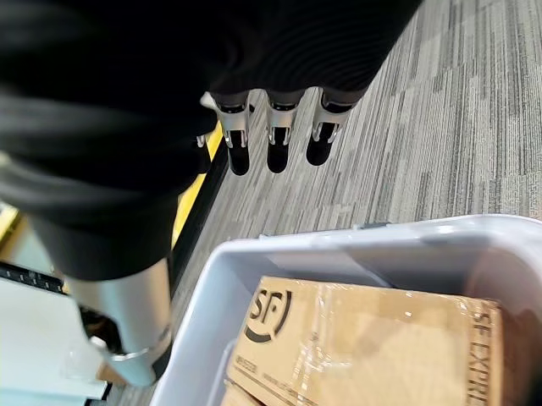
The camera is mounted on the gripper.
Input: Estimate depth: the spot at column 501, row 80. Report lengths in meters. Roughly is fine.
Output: roughly 0.58 m
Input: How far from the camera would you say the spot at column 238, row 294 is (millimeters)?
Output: roughly 317 mm
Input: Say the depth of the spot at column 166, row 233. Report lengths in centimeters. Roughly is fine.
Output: roughly 6 cm
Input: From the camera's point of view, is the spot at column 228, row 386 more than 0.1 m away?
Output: yes
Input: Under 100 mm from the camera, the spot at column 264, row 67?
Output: yes
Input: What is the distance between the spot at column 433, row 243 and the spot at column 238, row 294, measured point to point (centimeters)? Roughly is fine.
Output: roughly 23 cm
